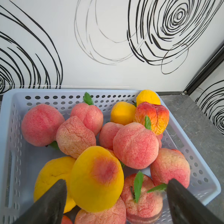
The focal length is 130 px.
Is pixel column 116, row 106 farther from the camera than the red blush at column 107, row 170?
yes
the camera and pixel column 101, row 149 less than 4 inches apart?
no
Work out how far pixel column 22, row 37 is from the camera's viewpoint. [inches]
about 10.3 inches
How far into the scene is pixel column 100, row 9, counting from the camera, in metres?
about 0.277 metres
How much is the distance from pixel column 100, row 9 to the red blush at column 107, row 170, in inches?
about 12.0 inches
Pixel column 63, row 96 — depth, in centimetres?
about 25.7 centimetres
